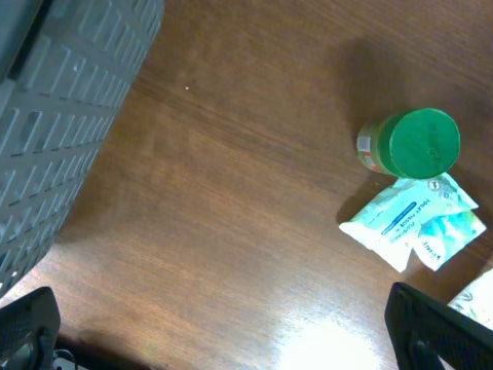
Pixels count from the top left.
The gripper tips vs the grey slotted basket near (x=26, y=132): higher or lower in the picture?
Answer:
lower
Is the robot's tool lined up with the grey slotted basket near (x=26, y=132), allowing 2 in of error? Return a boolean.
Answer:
false
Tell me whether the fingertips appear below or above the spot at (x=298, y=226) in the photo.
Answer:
below
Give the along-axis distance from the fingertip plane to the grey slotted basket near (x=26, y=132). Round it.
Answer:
around 4 in
